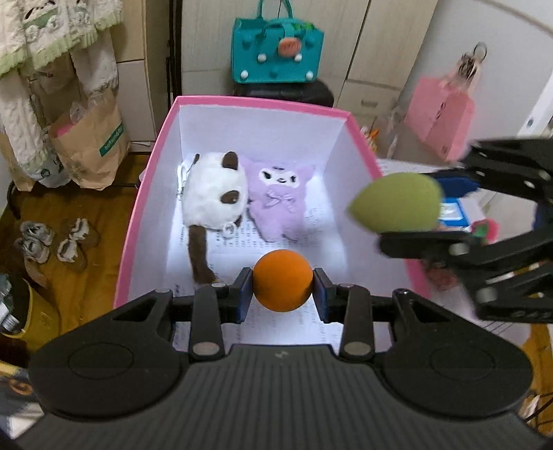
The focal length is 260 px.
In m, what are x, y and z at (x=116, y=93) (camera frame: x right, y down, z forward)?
(-0.754, -0.557, 0.933)

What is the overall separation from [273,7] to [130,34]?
1.945 ft

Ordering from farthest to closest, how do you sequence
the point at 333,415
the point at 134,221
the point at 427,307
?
the point at 134,221
the point at 427,307
the point at 333,415

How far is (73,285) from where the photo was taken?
2.586 ft

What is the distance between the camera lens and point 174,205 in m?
0.279

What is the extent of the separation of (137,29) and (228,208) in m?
1.029

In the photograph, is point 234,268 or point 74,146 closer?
point 234,268

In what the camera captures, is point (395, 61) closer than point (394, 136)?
Yes

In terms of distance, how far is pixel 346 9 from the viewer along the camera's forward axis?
759mm

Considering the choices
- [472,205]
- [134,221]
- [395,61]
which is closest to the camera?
[134,221]

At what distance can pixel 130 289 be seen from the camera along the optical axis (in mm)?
140

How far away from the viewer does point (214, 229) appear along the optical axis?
0.944 feet

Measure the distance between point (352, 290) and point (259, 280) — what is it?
0.057 meters

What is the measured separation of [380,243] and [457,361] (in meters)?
0.093

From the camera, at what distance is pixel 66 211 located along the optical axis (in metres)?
0.958

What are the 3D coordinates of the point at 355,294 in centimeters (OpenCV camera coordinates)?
(3.1, 3.3, 9.9)

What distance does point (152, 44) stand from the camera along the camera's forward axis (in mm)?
846

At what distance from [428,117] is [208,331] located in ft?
3.742

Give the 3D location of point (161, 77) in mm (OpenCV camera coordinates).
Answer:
(-569, -659, 1033)

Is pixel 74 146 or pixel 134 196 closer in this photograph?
pixel 74 146

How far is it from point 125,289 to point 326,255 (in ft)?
0.713

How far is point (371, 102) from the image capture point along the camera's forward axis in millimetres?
1176

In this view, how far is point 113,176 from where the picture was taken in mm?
907
